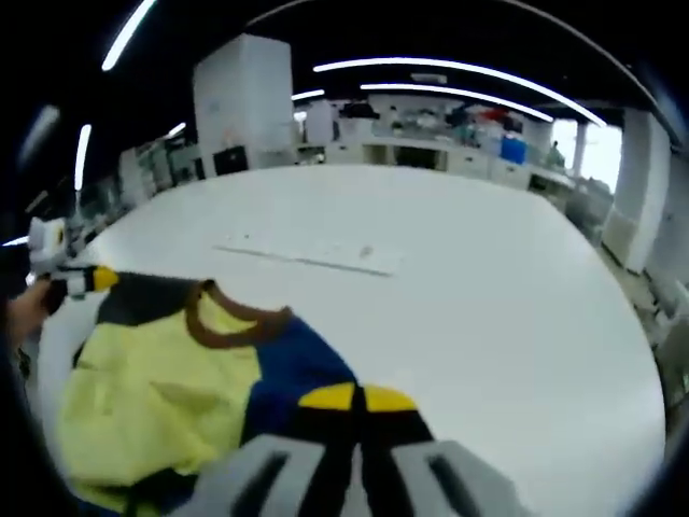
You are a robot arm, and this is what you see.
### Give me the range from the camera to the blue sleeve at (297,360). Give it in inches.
approximately 6.1 in

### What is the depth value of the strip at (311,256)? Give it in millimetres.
approximately 279 mm

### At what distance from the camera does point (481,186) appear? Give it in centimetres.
approximately 56.6 cm

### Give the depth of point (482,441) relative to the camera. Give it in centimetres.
approximately 10.1 cm

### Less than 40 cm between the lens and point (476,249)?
yes

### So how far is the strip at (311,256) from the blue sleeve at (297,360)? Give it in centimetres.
approximately 15.2 cm

